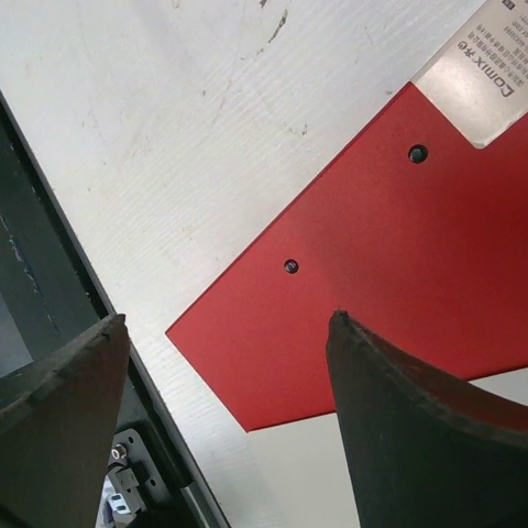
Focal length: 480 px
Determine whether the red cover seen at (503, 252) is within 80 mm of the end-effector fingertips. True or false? false
